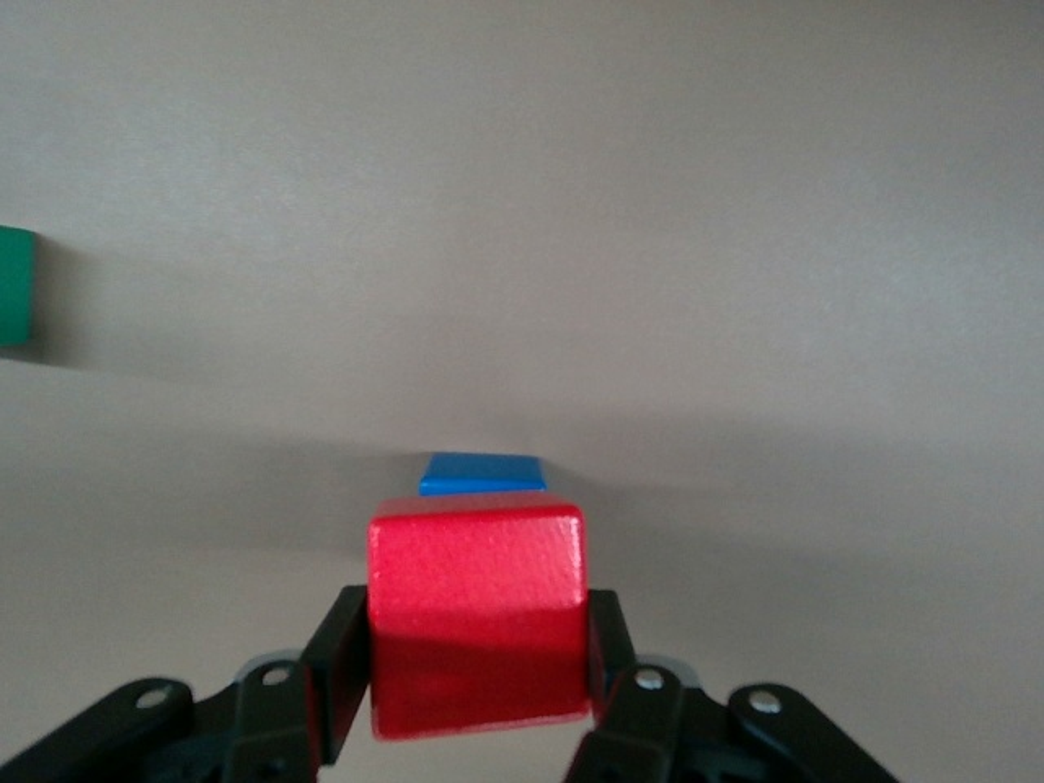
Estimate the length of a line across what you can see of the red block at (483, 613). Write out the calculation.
True size ≈ 5.0 cm
Opposite edges: (369, 617), (586, 611)
Size in the image = sqrt((586 - 369)^2 + (617 - 611)^2) = 217 px
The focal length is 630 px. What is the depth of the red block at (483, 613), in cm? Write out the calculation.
Depth = focal length * true size / size in the image = 630 * 5.0 / 217 = 14.5 cm
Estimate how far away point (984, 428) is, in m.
0.30
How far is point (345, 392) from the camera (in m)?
0.29
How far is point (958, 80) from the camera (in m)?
0.28
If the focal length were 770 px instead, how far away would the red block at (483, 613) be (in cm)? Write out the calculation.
Depth = focal length * true size / size in the image = 770 * 5.0 / 217 = 17.7 cm
